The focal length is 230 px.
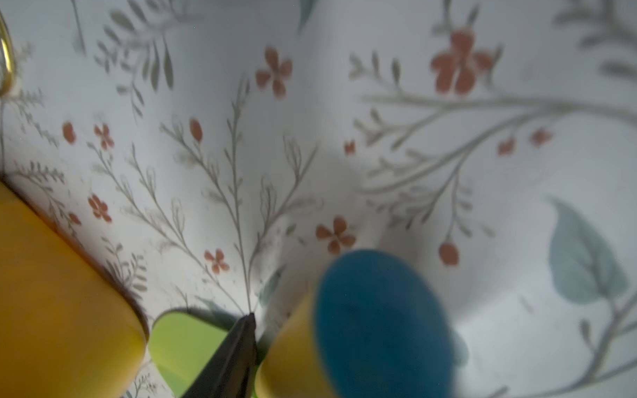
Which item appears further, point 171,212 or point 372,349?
point 171,212

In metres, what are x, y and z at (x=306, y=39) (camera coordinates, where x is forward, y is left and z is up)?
(0.064, 0.003, 0.041)

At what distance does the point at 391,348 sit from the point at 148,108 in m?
0.117

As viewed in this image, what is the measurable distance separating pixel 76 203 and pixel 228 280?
0.341 ft

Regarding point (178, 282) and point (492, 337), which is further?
point (178, 282)

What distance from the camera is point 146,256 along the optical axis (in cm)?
12.6

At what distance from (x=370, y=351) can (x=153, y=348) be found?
0.162 meters

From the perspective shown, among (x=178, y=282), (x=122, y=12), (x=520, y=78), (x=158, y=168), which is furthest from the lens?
(x=178, y=282)

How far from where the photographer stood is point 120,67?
0.281 feet

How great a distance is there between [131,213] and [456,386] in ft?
0.530

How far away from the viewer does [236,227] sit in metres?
0.098

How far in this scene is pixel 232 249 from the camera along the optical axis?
10.3 centimetres

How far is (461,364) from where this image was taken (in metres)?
0.088

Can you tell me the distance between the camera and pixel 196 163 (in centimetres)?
9.2

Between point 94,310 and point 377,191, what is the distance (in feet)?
0.568

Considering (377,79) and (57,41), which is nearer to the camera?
(377,79)

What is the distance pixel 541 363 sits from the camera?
0.259ft

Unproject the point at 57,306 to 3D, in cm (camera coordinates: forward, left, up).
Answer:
(12.2, 14.4, -5.5)

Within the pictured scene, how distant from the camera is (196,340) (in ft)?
0.440

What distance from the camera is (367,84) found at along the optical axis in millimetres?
64

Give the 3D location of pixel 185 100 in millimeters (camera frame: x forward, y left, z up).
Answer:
(83, 49, 33)

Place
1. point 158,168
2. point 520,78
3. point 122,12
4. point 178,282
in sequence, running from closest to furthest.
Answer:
point 520,78 < point 122,12 < point 158,168 < point 178,282
